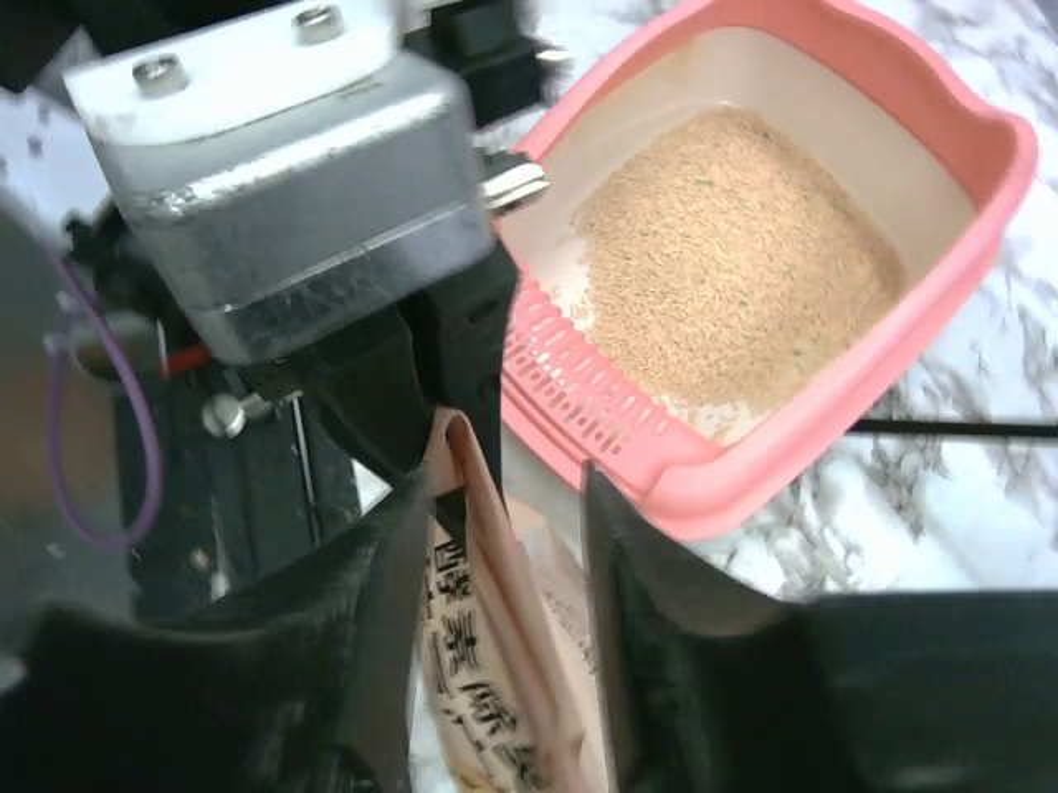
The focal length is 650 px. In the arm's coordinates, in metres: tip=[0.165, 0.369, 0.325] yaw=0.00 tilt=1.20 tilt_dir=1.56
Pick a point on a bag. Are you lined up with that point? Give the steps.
Bag: at (475, 678)
Where the gripper would land if lowered vertically: (507, 503)
Gap right in the image ≈ -0.012 m
Gap up in the image ≈ -0.050 m
Image right, in the arm's axes = (cos(yaw), sin(yaw)) = (cos(0.00), sin(0.00)) = (1.000, 0.000)
Image up, in the arm's axes = (-sin(yaw), cos(yaw)) = (0.000, 1.000)
Move = gap right × image right + gap up × image up = -0.012 × (1.000, 0.000) + (-0.050) × (0.000, 1.000) = (-0.012, -0.050) m
Goal = tip + move = (0.165, 0.369) + (-0.012, -0.050) = (0.153, 0.319) m
Distance to move = √((-0.012)² + (-0.050)²) = 0.051 m
Lined up (within 0.02 m)? 0.051 ≥ 0.02, so no
